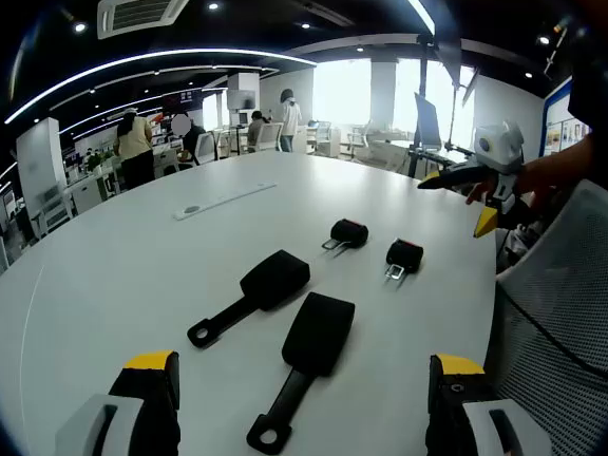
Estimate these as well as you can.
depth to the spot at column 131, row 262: 297 millimeters.
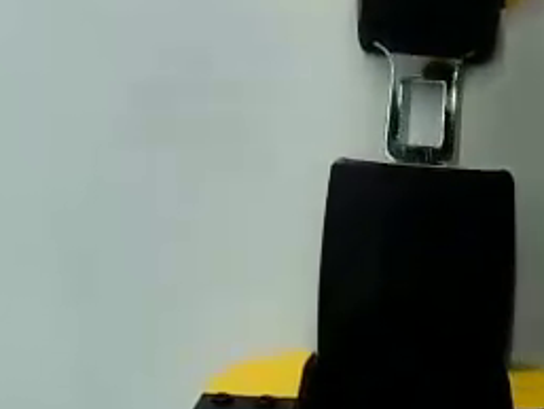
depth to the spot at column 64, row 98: 181 millimeters.
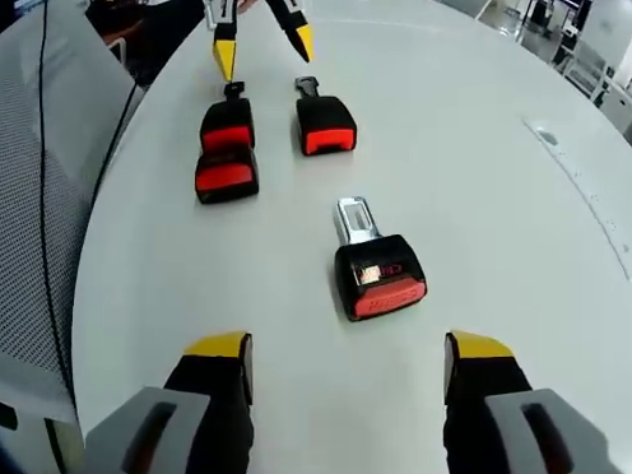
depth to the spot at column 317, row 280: 174 millimeters.
